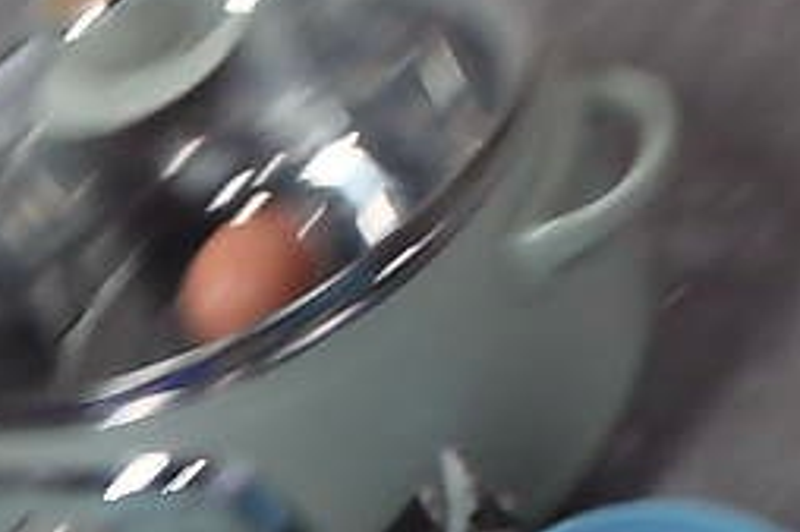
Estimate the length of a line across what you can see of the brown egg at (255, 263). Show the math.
True size ≈ 4.8 cm
Opposite edges: (180, 312), (300, 235)
Size in pixels = sqrt((300 - 180)^2 + (312 - 235)^2) = 143 px
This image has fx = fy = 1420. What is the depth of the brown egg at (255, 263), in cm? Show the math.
Depth = focal length * true size / size in pixels = 1420 * 4.8 / 143 = 47.7 cm
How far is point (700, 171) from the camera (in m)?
0.56
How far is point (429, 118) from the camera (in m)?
0.51
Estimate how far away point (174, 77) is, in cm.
41.4
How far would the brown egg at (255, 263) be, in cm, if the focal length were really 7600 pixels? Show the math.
Depth = focal length * true size / size in pixels = 7600 * 4.8 / 143 = 255.1 cm
